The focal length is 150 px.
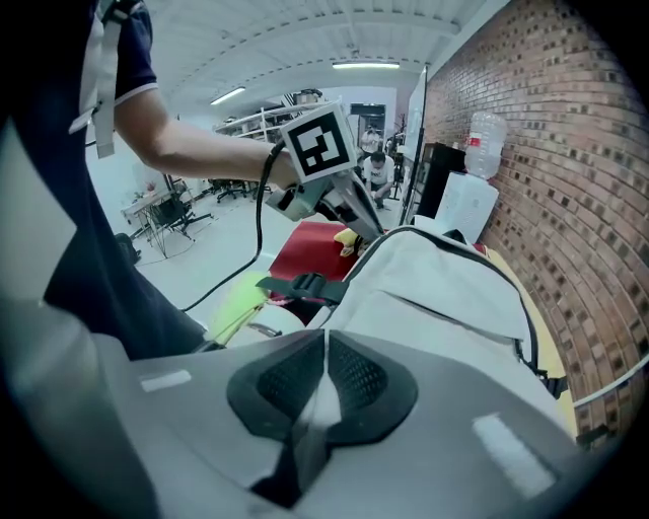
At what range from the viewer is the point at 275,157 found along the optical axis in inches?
7.12

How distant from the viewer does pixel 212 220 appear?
2214 mm

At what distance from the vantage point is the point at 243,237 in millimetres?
1780

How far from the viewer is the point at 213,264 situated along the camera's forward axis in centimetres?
141.8

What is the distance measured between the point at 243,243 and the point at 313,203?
1.79 metres

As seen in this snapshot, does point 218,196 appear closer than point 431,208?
No

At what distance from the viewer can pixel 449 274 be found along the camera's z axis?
0.589ft

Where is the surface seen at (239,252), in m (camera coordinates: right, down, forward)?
(-0.961, -0.015, 1.556)

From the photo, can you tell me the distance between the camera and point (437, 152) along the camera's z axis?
1.09m

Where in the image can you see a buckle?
[298, 288]

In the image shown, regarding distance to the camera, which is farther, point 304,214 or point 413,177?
point 413,177

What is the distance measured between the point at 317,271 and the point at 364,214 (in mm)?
134

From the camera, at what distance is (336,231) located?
14.49 inches

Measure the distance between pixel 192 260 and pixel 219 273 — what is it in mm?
565

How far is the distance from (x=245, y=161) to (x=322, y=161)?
4.93 inches

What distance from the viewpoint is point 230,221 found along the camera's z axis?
2148mm

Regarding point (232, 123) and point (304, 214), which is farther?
point (232, 123)

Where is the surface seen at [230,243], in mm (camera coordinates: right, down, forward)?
(-1173, -127, 1686)
